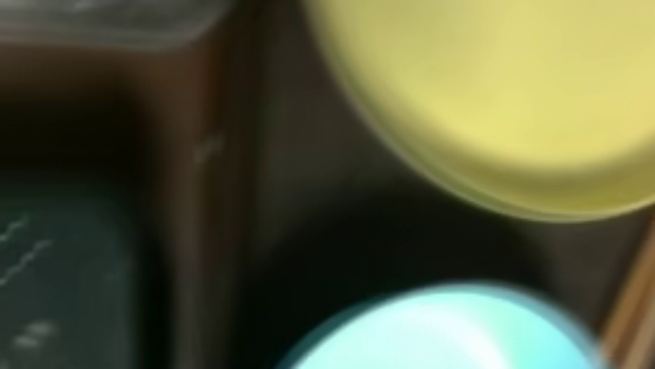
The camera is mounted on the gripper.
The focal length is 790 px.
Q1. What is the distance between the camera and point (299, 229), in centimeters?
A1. Around 25.1 centimeters

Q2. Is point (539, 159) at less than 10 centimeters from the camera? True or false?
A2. False

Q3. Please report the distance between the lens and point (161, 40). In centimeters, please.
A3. Around 23.6 centimeters

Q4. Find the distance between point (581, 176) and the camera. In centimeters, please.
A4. Around 26.8 centimeters

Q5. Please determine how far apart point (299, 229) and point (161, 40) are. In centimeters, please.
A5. Around 7.0 centimeters

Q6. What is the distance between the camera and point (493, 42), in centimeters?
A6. Around 26.0 centimeters

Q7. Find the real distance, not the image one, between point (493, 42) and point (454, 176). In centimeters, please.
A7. Around 4.9 centimeters

